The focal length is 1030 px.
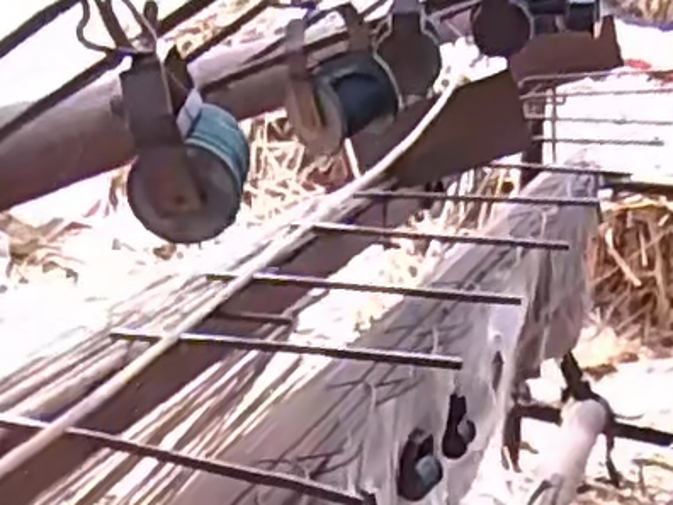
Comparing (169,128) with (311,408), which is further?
(311,408)

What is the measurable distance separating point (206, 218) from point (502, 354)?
113.7cm

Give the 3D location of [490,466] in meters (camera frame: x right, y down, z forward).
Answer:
(0.336, 0.468, 2.243)

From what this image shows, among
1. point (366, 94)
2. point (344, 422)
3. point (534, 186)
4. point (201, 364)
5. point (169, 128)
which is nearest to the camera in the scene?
point (169, 128)

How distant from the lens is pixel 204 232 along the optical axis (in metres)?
0.44

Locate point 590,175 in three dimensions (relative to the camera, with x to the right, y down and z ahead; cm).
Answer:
(44.8, -13.5, 182.8)

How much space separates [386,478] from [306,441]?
0.22 metres

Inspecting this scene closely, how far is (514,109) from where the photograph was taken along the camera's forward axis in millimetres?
1224

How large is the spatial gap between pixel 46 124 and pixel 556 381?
5.697ft

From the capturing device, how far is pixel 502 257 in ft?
4.64

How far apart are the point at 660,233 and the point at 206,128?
8.453 ft

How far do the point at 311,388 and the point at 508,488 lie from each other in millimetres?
1328

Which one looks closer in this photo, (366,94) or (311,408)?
(366,94)

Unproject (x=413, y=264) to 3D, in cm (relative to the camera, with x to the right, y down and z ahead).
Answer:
(10.3, 1.6, 137.7)

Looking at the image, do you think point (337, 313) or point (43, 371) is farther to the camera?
point (337, 313)

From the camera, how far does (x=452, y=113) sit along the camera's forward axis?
1218mm

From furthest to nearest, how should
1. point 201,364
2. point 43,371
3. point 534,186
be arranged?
1. point 534,186
2. point 201,364
3. point 43,371

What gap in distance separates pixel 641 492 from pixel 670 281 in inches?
32.71

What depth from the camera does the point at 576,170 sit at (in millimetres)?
1851

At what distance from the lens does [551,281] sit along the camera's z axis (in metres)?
1.80

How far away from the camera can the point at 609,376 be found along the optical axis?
111.76 inches

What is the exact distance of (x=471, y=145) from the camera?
1.24 m

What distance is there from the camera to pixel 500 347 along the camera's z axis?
149.9cm
